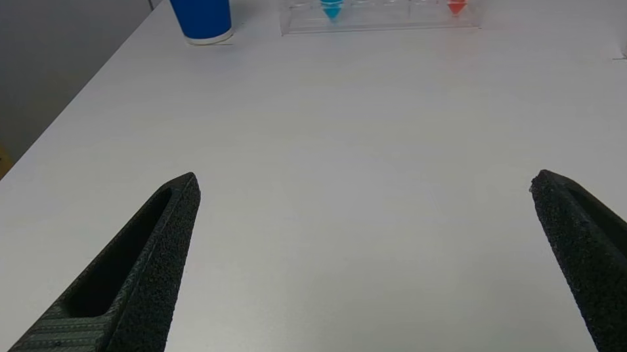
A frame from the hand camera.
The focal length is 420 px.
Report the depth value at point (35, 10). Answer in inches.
30.1 inches

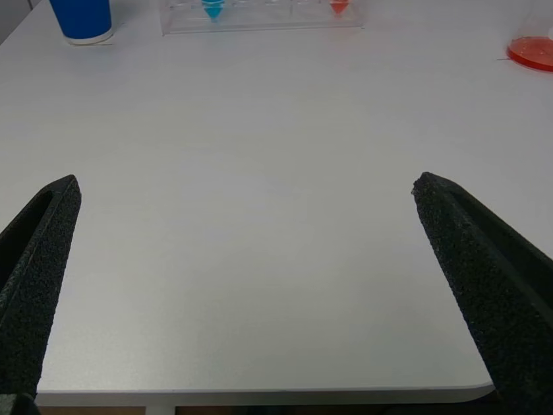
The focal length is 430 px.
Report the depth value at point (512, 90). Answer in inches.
16.3 inches

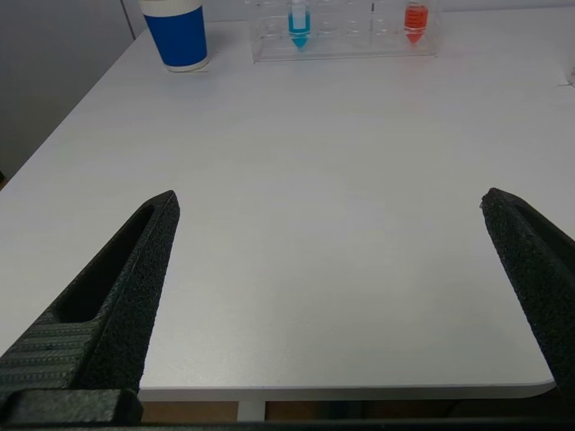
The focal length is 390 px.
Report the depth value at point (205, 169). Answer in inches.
13.8 inches

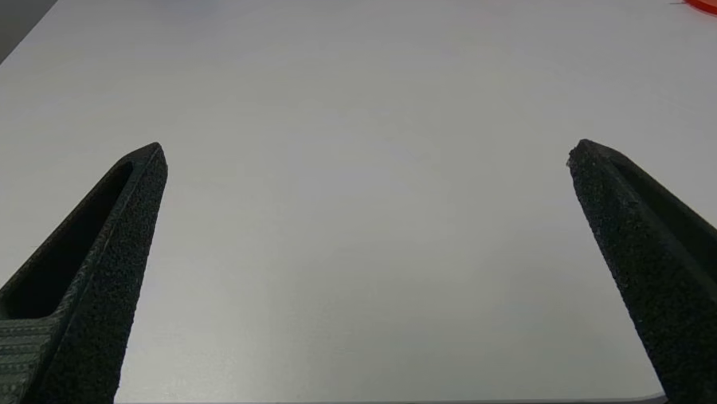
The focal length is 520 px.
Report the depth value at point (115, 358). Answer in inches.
3.5 inches

